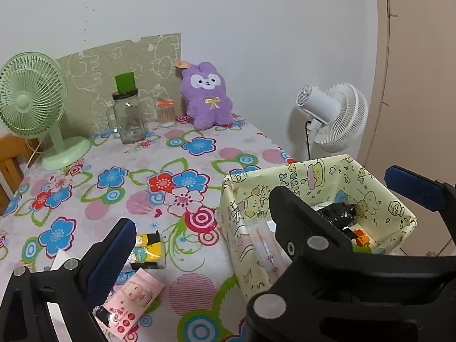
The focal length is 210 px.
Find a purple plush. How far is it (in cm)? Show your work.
Position in the image: (203, 86)
Endpoints: (186, 101), (225, 90)
Size in pixels = sqrt((225 - 186)^2 + (101 - 90)^2) = 41 px
True size ≈ 11.9 cm
Depth = focal length * true size / size in pixels = 210 * 11.9 / 41 = 61.0 cm
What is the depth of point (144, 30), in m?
0.52
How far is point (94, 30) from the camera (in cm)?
46.2
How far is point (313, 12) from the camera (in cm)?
64.9
